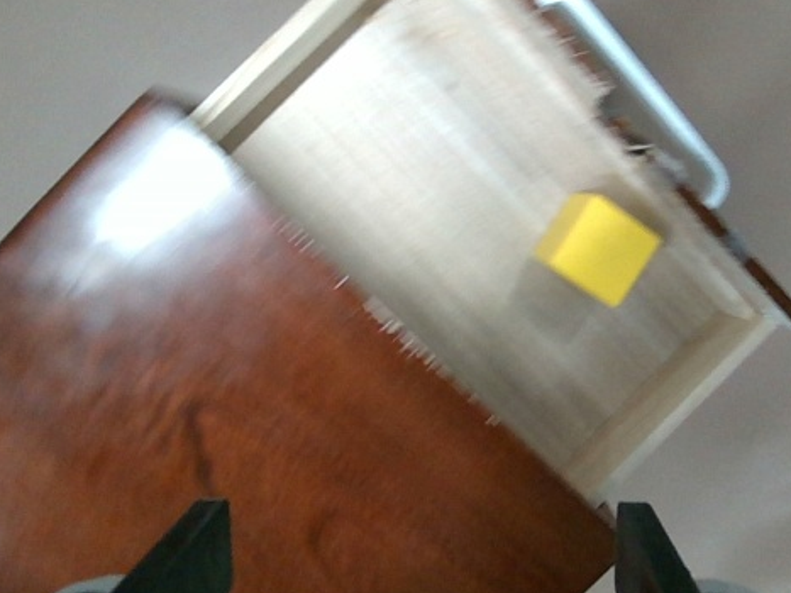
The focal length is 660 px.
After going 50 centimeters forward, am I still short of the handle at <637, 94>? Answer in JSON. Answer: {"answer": false}
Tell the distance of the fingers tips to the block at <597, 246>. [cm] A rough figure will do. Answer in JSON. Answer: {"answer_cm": 25}
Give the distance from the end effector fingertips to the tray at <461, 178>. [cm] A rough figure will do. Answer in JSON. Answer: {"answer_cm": 28}
